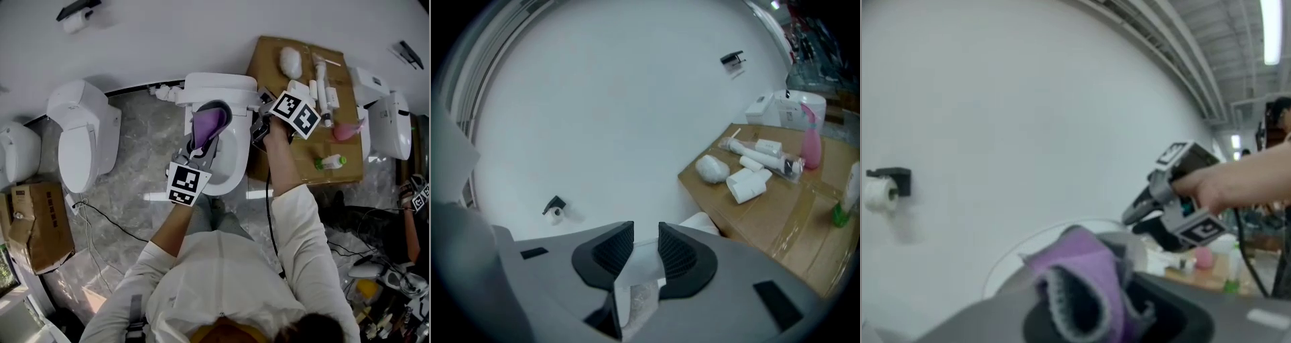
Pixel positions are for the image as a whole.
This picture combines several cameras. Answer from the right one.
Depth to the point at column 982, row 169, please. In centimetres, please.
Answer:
Approximately 58 cm
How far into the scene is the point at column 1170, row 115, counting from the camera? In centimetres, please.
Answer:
Approximately 143 cm
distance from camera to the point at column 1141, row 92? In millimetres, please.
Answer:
Approximately 1175 mm
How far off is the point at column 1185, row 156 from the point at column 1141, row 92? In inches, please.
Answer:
Approximately 51 in
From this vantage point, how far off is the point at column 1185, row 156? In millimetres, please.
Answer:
Approximately 168 mm
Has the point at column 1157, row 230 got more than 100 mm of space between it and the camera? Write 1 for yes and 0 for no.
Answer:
1
